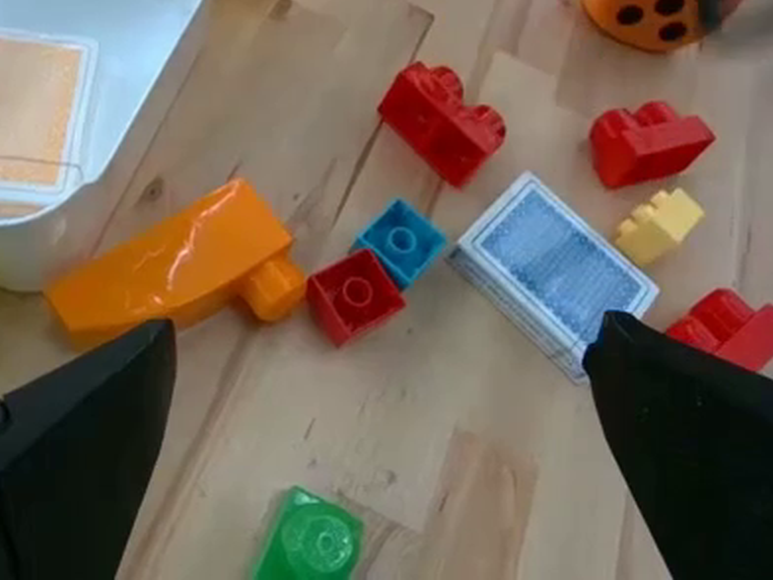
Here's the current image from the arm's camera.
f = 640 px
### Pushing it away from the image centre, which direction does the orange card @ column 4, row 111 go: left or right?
left

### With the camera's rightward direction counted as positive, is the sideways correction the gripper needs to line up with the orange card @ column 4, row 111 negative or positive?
negative

